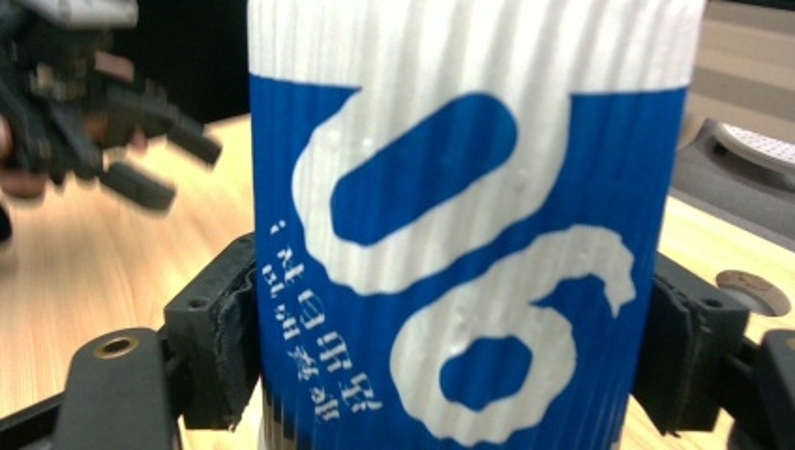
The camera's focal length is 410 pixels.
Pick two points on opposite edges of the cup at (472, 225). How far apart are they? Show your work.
True size ≈ 5.9 cm
Opposite edges: (255, 225), (660, 225)
Size in the image = 660 − 255 = 405 px
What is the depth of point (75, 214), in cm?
38.7
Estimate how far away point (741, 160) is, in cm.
170.0
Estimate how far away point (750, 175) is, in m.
1.608
